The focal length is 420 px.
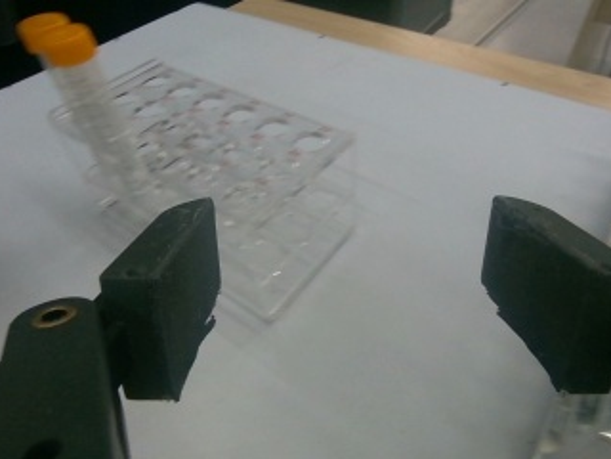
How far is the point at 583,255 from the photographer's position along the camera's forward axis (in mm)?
72

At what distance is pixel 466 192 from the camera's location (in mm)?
273

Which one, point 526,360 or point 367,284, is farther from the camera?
point 367,284

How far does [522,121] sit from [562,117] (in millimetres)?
33

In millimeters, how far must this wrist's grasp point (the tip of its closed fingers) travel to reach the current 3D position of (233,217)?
77

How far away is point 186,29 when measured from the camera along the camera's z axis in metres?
0.483

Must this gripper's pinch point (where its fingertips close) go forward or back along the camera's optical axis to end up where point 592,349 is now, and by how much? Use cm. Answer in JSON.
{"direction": "back", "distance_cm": 4.1}

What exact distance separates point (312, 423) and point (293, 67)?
329 mm

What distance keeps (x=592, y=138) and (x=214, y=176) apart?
28.1 centimetres

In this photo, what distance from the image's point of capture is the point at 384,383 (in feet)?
0.630

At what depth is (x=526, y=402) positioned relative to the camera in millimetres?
181

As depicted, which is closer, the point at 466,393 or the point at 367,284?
the point at 466,393

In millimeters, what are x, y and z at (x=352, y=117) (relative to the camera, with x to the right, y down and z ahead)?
(39, -92, 340)

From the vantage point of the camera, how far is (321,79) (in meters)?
0.387

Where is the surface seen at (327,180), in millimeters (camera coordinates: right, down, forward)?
(16, -34, 291)

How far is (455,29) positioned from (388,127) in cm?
203.2

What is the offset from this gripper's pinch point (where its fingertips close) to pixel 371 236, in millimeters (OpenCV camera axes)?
(27, -2, 142)

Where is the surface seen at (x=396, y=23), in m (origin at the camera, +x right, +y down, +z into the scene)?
(0.330, -0.744, 1.485)

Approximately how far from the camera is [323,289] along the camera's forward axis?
23.0 centimetres

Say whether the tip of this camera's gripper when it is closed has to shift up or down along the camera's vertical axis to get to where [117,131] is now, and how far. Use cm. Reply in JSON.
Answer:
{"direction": "up", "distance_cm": 5.8}

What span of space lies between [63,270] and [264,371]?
14.2 centimetres

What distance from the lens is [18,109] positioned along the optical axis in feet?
1.260

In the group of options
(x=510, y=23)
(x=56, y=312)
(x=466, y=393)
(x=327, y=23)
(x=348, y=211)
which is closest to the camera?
(x=56, y=312)

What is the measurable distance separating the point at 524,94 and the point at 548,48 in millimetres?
1893

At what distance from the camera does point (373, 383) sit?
193mm

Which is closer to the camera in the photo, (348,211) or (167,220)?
(167,220)

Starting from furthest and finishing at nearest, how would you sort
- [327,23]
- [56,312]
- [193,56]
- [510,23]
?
[510,23] > [327,23] > [193,56] > [56,312]
